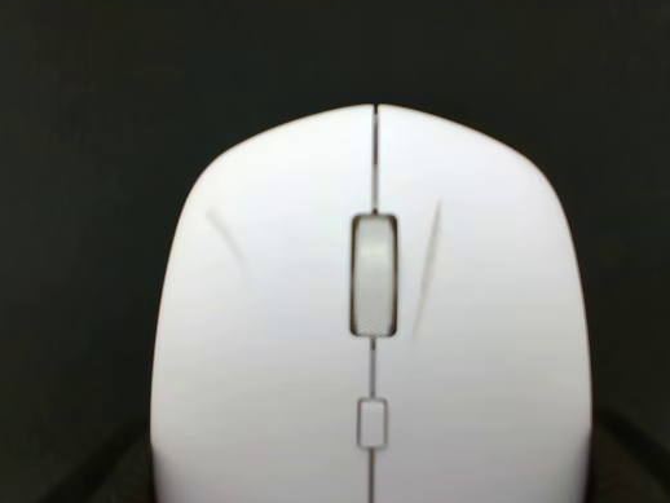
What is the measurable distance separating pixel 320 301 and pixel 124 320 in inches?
1.58

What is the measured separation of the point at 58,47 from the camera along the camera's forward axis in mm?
118

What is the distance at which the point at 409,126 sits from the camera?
0.11m

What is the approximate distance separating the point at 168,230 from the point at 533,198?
0.06m

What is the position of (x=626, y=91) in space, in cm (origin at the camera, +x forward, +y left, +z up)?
(12.4, -4.6, 2.6)

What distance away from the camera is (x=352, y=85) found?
12.2 cm

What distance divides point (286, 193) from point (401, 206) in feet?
0.05

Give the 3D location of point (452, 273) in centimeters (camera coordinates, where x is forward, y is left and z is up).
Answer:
(10.3, -1.5, -0.3)

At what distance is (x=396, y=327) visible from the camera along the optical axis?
0.10m

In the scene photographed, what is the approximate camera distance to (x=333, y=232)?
105 mm

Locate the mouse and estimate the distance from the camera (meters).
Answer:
(371, 313), 0.103 meters

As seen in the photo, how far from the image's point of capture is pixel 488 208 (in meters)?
0.10

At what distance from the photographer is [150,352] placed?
0.13 metres

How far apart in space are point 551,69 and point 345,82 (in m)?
0.03

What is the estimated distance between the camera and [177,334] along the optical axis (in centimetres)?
10.7
